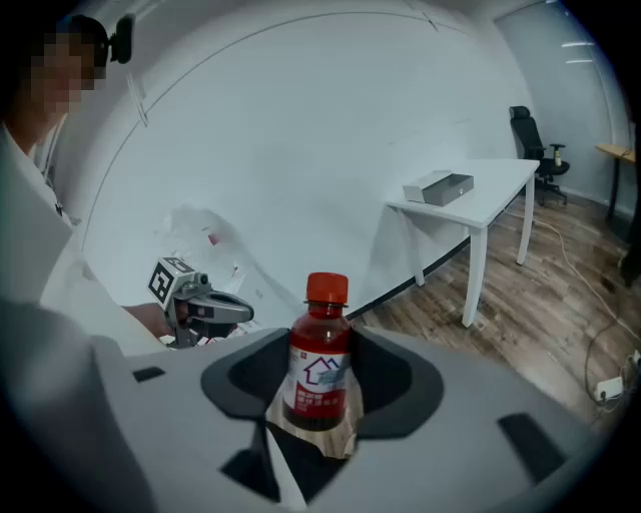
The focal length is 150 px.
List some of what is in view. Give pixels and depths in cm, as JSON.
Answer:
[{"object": "small flat box", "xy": [438, 185], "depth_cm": 56.1}]

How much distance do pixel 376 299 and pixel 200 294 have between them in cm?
115.0

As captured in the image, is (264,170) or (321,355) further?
(264,170)

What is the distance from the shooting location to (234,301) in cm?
24.7

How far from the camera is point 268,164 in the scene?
69.0 cm

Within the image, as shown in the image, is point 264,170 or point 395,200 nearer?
point 264,170

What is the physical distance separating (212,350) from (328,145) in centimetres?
88.8

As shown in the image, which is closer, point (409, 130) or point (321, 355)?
point (321, 355)

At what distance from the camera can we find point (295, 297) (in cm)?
102.2

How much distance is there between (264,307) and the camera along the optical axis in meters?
0.838

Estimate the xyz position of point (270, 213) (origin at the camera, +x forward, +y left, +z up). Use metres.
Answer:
(0.791, 0.276, 0.224)

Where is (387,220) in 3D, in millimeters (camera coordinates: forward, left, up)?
(893, -412, 213)

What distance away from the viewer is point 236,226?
78.7 cm

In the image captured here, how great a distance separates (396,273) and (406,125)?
99.1cm

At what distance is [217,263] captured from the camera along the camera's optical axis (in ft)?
2.661

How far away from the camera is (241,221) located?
78.2 cm

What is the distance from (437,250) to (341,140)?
106.6 cm

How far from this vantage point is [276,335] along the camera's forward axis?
0.308ft
